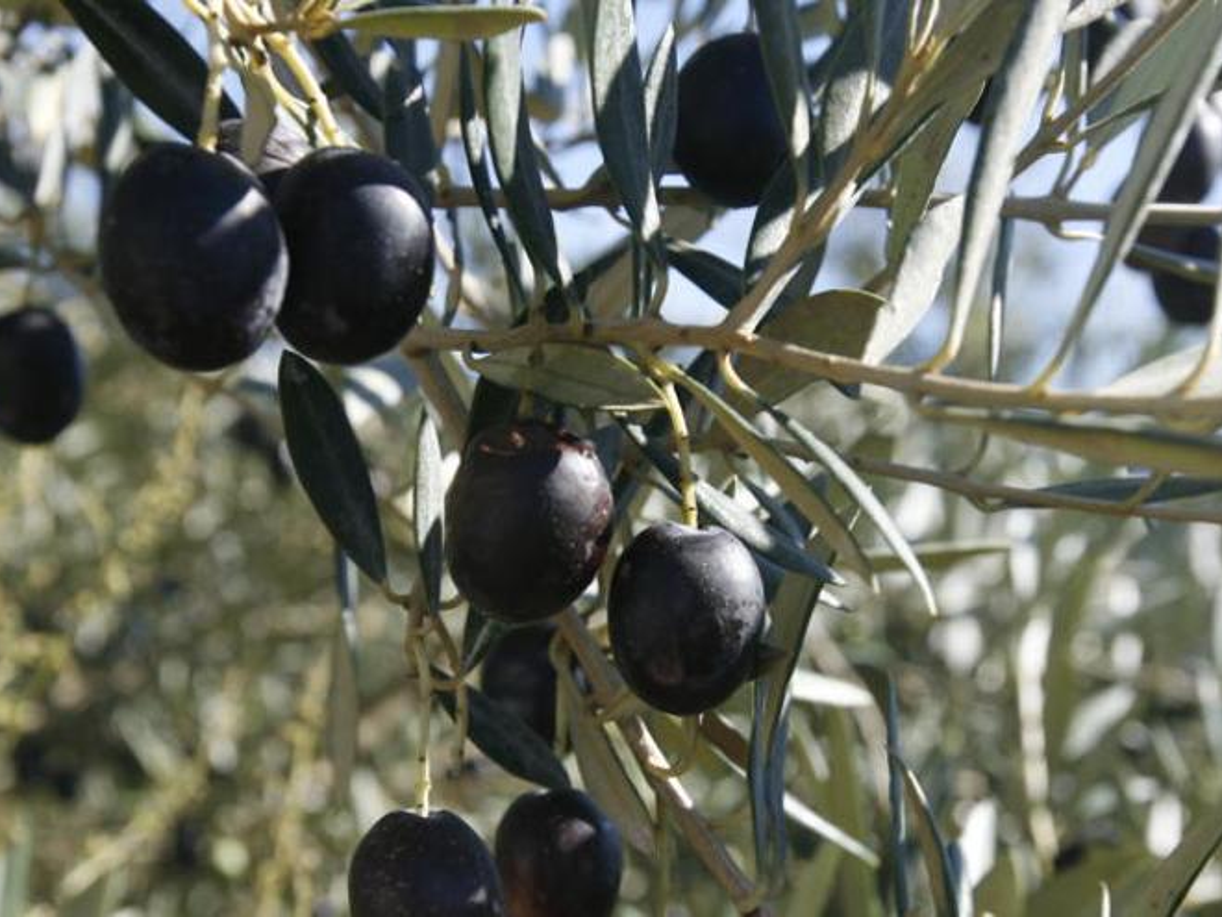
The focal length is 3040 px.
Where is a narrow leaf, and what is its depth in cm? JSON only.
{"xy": [330, 464], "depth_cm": 36.1}
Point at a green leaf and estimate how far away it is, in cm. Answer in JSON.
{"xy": [776, 721], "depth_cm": 34.8}
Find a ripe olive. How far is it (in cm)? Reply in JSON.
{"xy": [191, 256], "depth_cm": 29.9}
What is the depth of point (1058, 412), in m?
0.289
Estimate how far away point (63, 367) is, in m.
0.483
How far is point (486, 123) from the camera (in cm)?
34.5
